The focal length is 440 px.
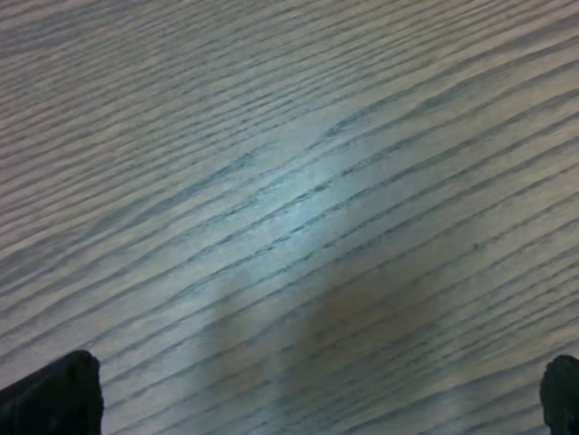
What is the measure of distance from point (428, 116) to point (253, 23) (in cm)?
8.7

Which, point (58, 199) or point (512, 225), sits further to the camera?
point (58, 199)

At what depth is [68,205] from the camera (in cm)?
19.7

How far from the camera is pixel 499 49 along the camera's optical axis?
7.24 inches

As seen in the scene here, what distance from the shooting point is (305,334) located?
18.2 centimetres

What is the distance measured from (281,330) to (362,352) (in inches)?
1.34

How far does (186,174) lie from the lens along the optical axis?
0.193 metres

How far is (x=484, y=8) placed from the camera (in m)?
0.186

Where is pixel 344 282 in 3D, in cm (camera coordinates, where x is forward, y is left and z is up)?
(18.2, -2.3, -2.7)

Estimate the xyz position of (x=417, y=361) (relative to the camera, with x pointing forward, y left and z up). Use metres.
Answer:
(0.177, -0.052, -0.059)

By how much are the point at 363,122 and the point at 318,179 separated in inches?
1.23

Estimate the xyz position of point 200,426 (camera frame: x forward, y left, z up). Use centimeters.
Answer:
(18.4, 3.6, -8.4)

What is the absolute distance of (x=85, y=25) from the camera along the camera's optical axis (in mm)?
204

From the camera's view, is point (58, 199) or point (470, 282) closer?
point (470, 282)

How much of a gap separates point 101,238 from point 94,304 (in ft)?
0.090

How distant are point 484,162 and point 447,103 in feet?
0.098

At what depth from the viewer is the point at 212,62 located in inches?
7.73

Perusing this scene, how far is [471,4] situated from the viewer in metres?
0.187

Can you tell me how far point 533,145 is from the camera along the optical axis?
0.587 ft
